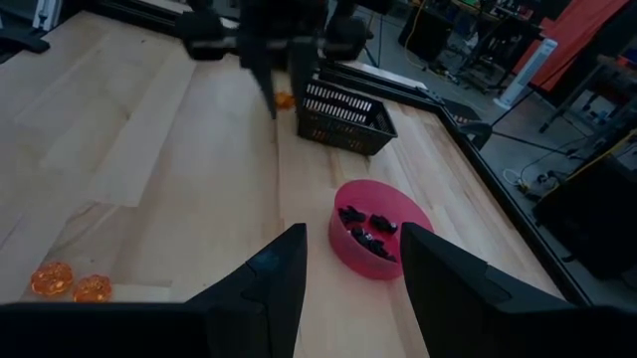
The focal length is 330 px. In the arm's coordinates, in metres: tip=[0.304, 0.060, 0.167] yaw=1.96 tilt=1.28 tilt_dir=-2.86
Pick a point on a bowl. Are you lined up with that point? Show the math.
Bowl: at (381, 237)
Spot straight below the gripper: below the picture
Error right in the picture ~ 0.129 m
Error up in the picture ~ 0.188 m
Picture right, in the arm's axes = (cos(yaw), sin(yaw)) = (cos(1.96), sin(1.96)) = (-0.379, 0.925)
Picture up, in the arm's axes = (-sin(yaw), cos(yaw)) = (-0.925, -0.379)
Move = error right * picture right + error up * picture up = 0.129 * (-0.379, 0.925) + 0.188 * (-0.925, -0.379) = (-0.223, 0.048) m
Goal = tip + move = (0.304, 0.060) + (-0.223, 0.048) = (0.081, 0.108) m
Length of the move = sqrt((-0.223)**2 + 0.048**2) = 0.228 m
Lined up (within 0.02 m)? 0.228 >= 0.02, so no
